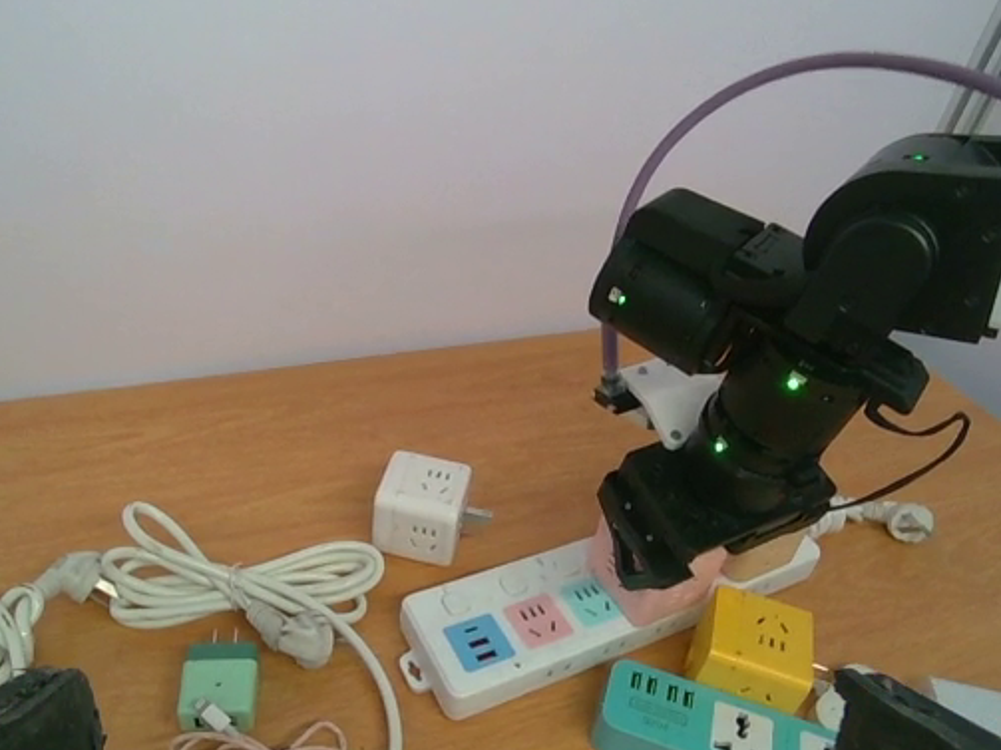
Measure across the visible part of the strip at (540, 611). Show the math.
Actual size ~ 8.1 cm
Endpoints: (521, 559), (565, 677)
Size in the image = sqrt((565 - 521)**2 + (677 - 559)**2) = 126 px
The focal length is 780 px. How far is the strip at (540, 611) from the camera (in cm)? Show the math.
Depth = focal length * actual size / size in the image = 780 * 8.1 / 126 = 50.1 cm
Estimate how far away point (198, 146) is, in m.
0.569
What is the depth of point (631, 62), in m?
0.646
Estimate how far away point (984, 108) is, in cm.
78.1
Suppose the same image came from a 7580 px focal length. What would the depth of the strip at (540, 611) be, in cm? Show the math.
Depth = focal length * actual size / size in the image = 7580 * 8.1 / 126 = 487.3 cm
